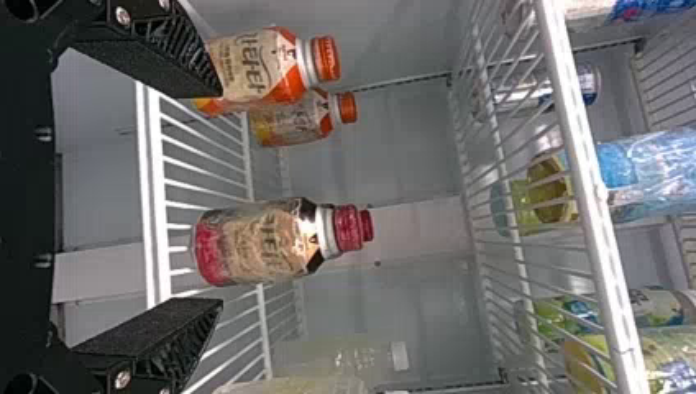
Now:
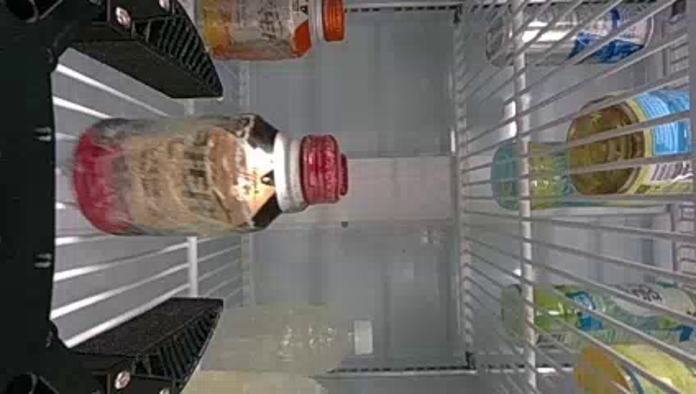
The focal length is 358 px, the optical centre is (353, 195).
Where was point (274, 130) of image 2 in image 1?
[314, 205]
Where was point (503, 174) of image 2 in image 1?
[497, 209]
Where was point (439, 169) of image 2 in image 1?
[452, 208]
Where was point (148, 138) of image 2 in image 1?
[238, 222]
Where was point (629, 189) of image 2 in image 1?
[566, 218]
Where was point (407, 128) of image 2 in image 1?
[421, 176]
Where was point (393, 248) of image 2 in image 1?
[421, 280]
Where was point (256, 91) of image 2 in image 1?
[294, 161]
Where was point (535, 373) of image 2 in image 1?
[546, 374]
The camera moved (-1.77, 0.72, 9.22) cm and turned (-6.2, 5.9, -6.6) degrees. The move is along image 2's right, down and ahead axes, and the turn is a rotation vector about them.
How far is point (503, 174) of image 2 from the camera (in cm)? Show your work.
In image 1: (497, 209)
Lens distortion: small
Without the rotation = (497, 209) rotated by (6.2, -5.9, 6.6) degrees = (455, 184)
Disparity in x = 455 - 503 = -48 px
Pixels from centre = 455 - 353 = 102 px
Depth = (focal length * move right - pixels from centre * move ahead) / disparity = (358 * (-1.77) - 102 * 9.22) / (-48) = (-633.66 - 940.44) / (-48) = -1574.1 / (-48) = 32.8 cm
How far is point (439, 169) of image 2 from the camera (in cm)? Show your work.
In image 1: (452, 208)
Lens distortion: small
Without the rotation = (452, 208) rotated by (6.2, -5.9, 6.6) degrees = (413, 178)
Disparity in x = 413 - 439 = -26 px
Pixels from centre = 413 - 353 = 60 px
Depth = (focal length * move right - pixels from centre * move ahead) / disparity = (358 * (-1.77) - 60 * 9.22) / (-26) = (-633.66 - 553.2) / (-26) = -1186.86 / (-26) = 45.6 cm
